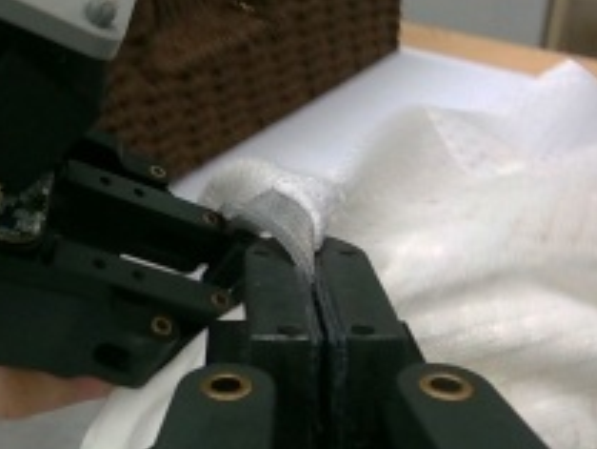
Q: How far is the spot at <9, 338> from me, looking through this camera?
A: 5.2 inches
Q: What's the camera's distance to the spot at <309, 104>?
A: 16.9 inches
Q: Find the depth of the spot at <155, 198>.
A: 6.8 inches
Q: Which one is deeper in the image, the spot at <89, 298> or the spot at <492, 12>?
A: the spot at <492, 12>
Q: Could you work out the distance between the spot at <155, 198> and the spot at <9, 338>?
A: 2.3 inches
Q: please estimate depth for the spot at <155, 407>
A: 5.5 inches
